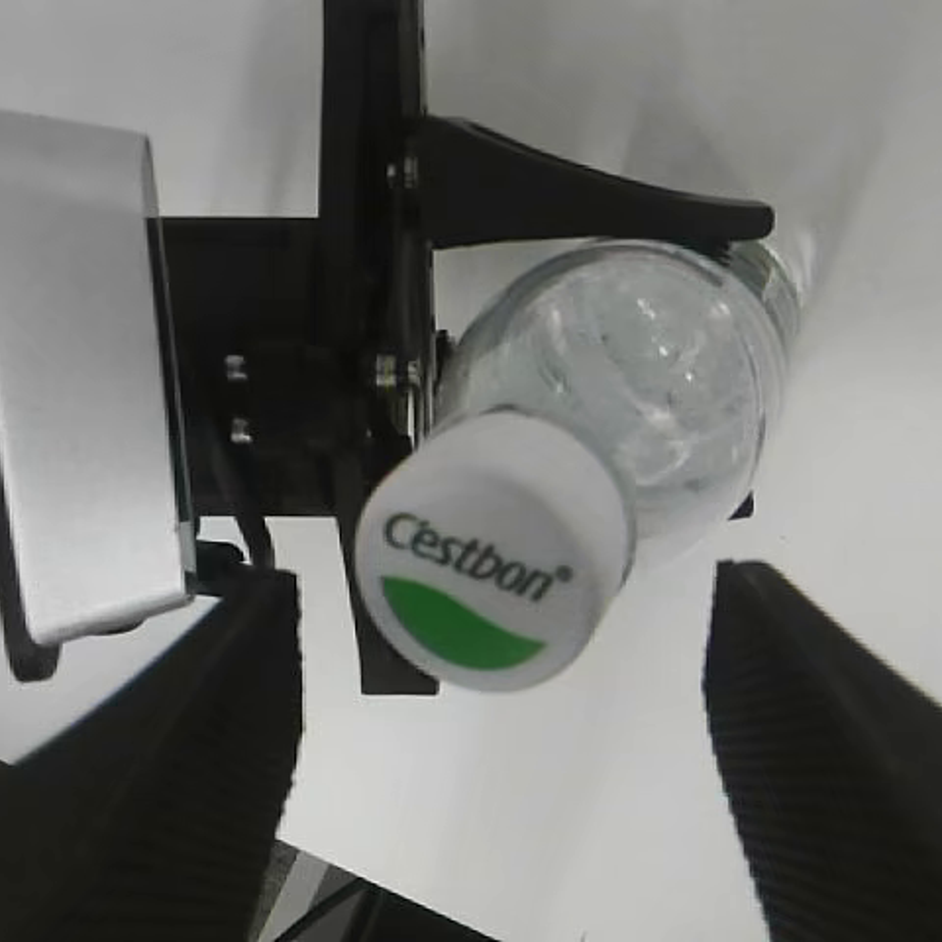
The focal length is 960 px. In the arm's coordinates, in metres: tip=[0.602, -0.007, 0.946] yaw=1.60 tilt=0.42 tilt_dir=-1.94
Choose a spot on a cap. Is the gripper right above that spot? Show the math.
Cap: at (493, 562)
Where the gripper would land: (505, 638)
Offset right in the image ≈ -0.002 m
Offset up in the image ≈ 0.010 m
Image right, in the arm's axes = (cos(yaw), sin(yaw)) = (cos(1.60), sin(1.60)) = (-0.029, 1.000)
Image up, in the arm's axes = (-sin(yaw), cos(yaw)) = (-1.000, -0.029)
Move = offset right × image right + offset up × image up = -0.002 × (-0.029, 1.000) + 0.010 × (-1.000, -0.029) = (-0.010, -0.002) m
New position = tip + move = (0.602, -0.007) + (-0.010, -0.002) = (0.592, -0.009) m
Distance to move = √((-0.010)² + (-0.002)²) = 0.010 m
Lined up (within 0.02 m)? 0.010 < 0.02, so yes
